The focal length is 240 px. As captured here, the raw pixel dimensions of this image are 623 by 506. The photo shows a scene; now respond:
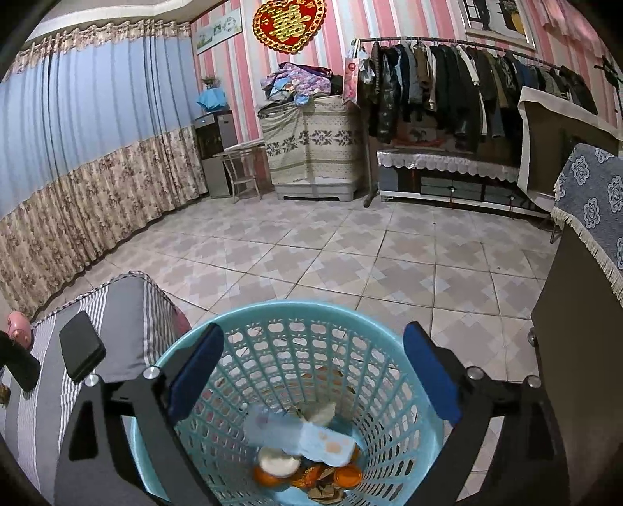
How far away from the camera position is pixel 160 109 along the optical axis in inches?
75.93

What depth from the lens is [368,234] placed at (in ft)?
4.59

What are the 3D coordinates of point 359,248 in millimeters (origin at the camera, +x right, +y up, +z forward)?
(253, 34, 1279)

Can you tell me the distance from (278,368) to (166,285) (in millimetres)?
1247

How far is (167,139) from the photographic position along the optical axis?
2148mm

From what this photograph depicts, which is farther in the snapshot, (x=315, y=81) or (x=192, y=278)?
(x=315, y=81)

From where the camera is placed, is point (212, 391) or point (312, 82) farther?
point (312, 82)

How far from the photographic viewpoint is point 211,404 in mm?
220

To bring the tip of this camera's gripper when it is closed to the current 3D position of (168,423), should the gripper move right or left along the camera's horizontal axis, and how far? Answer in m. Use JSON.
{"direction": "left", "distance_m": 0.041}

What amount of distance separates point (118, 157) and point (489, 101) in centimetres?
319.9

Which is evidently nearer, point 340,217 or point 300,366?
point 300,366

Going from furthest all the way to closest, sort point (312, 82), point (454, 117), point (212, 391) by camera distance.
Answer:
point (312, 82)
point (454, 117)
point (212, 391)

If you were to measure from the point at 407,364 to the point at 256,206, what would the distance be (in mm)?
2132

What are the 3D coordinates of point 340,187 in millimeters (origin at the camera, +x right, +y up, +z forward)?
(228, 543, 1872)

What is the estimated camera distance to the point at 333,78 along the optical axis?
1617 millimetres

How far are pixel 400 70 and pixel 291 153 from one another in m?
1.10

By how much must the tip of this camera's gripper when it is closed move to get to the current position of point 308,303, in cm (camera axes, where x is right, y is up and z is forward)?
(-0.5, -1.2, 10.6)

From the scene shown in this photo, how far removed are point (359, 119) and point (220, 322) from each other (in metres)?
1.93

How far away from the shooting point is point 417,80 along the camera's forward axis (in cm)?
110.2

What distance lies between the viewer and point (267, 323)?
24.5 cm

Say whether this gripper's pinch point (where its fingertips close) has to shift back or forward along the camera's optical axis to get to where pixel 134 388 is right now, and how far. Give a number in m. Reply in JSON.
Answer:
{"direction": "back", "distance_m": 0.076}

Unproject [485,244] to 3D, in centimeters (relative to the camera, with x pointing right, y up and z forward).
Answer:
(101.5, 6.5, 114.4)

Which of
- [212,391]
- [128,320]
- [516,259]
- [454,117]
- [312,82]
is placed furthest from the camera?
[312,82]

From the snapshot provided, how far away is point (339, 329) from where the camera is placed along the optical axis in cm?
23.0

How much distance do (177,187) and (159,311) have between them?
2.64 metres

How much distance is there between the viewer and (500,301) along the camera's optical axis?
2.544 ft

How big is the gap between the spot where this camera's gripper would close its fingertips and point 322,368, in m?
0.17
